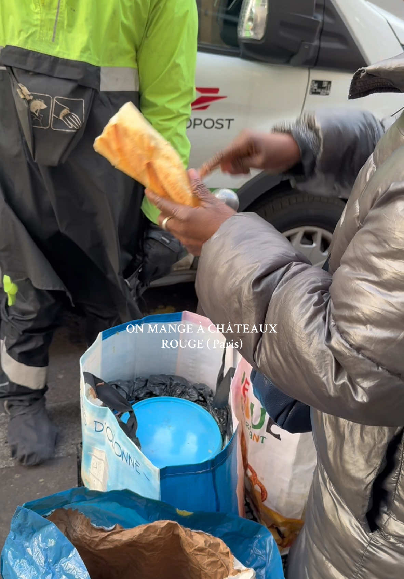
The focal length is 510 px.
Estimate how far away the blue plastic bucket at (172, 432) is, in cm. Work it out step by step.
Edge pixels: (136, 432), (221, 432)
Actual size ≈ 27.9 cm
Apparent size = 221 - 136 = 85 px
Depth = focal length × actual size / apparent size = 510 × 27.9 / 85 = 167.4 cm
